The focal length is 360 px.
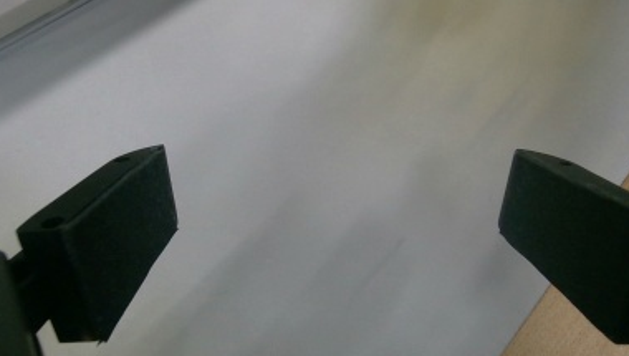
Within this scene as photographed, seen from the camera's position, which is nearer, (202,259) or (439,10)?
(202,259)

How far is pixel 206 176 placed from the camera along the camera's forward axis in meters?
0.145

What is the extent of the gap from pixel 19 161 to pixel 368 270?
0.152 meters

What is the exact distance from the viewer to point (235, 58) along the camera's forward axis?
6.79 inches

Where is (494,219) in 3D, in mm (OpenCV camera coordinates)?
(67, 15, 134)

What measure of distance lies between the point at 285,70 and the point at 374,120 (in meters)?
0.049

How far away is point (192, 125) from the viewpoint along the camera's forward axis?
0.156 metres

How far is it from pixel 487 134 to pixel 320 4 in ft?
0.352

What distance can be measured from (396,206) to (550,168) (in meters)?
0.061

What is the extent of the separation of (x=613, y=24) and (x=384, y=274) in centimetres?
17.1

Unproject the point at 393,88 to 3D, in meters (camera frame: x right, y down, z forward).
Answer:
(0.035, -0.040, 0.162)

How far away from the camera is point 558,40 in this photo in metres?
0.171

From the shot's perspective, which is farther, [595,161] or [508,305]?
[595,161]

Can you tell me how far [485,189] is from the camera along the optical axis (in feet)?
0.457

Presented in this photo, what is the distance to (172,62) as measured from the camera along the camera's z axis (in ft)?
0.566

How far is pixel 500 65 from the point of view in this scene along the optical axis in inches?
6.51

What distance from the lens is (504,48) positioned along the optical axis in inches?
6.67

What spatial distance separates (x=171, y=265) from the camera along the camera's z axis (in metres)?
0.129

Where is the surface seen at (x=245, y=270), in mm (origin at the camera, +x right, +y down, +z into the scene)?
(-24, 33, 128)

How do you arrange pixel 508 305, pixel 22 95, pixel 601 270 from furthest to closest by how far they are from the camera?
1. pixel 22 95
2. pixel 508 305
3. pixel 601 270

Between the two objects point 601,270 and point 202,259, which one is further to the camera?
point 202,259

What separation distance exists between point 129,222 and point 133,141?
3.37 inches

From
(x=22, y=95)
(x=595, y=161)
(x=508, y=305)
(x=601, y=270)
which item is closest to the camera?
(x=601, y=270)
